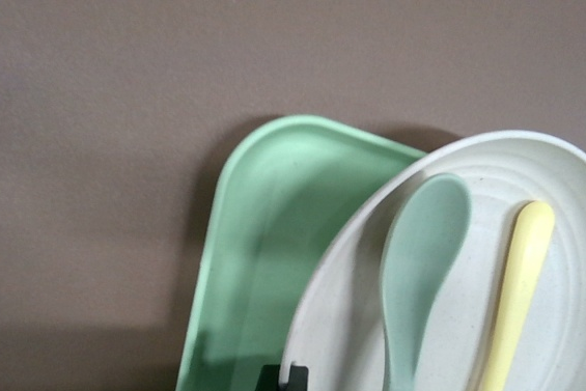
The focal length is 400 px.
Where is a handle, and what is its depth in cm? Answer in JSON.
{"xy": [530, 241], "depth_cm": 17.4}
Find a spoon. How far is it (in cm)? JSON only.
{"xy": [431, 223], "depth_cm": 14.8}
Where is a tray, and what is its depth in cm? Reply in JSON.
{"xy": [296, 180], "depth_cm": 15.6}
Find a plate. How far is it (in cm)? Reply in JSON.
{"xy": [574, 334], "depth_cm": 19.8}
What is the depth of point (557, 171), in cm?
15.9
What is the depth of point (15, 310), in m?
0.13
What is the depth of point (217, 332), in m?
0.16
